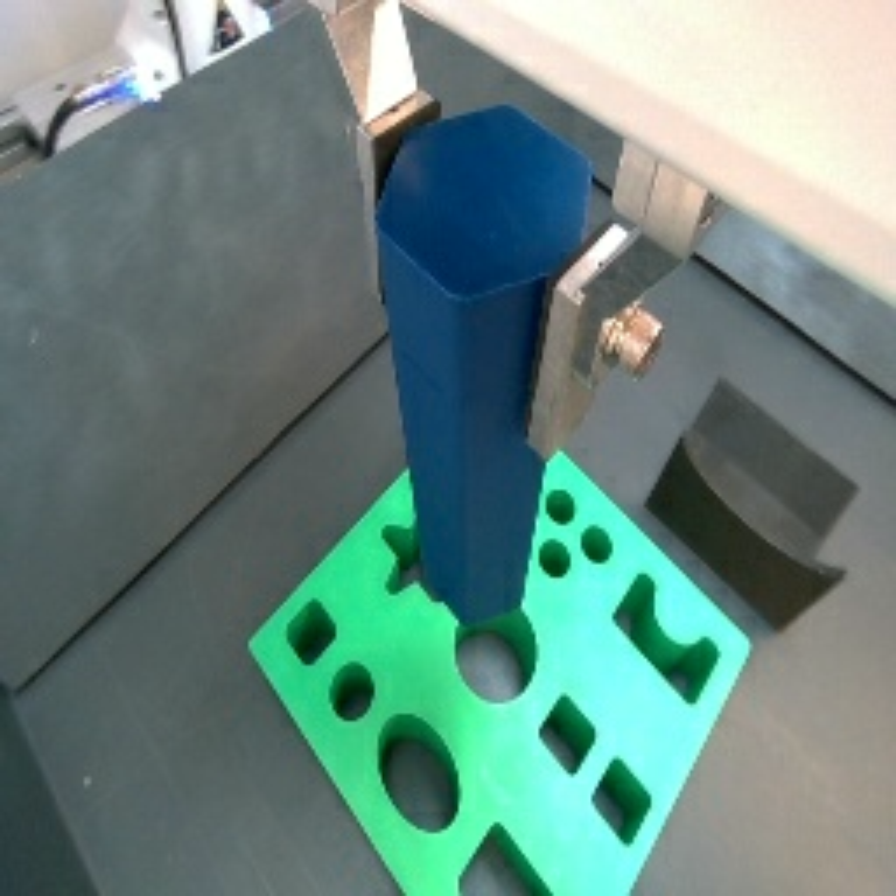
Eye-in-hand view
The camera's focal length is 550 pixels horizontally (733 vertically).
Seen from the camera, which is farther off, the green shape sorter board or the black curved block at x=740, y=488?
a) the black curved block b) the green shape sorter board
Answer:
a)
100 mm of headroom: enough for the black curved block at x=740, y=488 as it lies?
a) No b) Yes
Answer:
b)
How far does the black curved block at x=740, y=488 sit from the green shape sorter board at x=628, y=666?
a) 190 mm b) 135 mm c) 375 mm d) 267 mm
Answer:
a)
